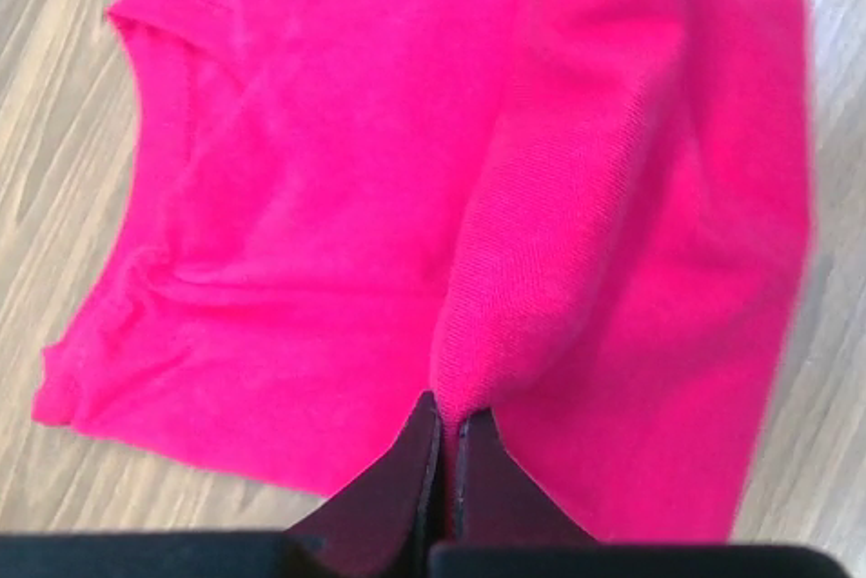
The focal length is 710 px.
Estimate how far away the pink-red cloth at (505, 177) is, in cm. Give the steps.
True span ≈ 26.6 cm
Endpoints: (141, 119), (808, 226)
Apparent span = sqrt((808 - 141)^2 + (226 - 119)^2) = 676 px
Distance = focal length * true span / apparent span = 710 * 26.6 / 676 = 27.9 cm
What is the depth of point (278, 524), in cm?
27.6
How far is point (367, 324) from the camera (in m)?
0.26
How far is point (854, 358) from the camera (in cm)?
23.3
